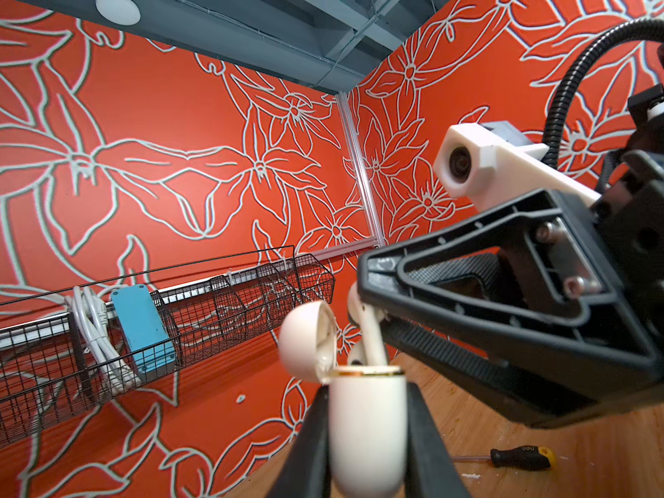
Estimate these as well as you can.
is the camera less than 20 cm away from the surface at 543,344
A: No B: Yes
B

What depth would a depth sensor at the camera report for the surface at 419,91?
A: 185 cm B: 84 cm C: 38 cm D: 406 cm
B

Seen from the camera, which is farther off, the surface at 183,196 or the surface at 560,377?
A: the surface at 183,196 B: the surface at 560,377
A

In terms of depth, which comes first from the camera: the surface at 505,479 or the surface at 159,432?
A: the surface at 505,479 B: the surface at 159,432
A

